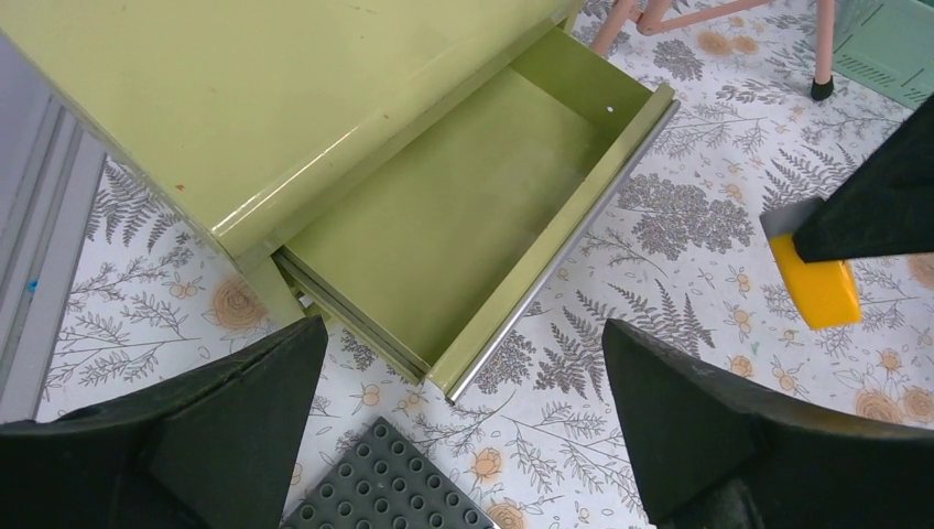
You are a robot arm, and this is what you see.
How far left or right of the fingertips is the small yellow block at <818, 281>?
Right by 13.3 centimetres
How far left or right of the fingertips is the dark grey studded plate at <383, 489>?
Left by 5.3 centimetres
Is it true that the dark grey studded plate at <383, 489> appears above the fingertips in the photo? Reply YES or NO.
NO
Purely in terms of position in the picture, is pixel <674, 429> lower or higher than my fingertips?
Lower
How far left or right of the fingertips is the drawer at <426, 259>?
Left by 2.4 centimetres
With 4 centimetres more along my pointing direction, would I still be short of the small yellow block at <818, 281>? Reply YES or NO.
NO
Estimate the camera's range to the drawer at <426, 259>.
29.3 centimetres
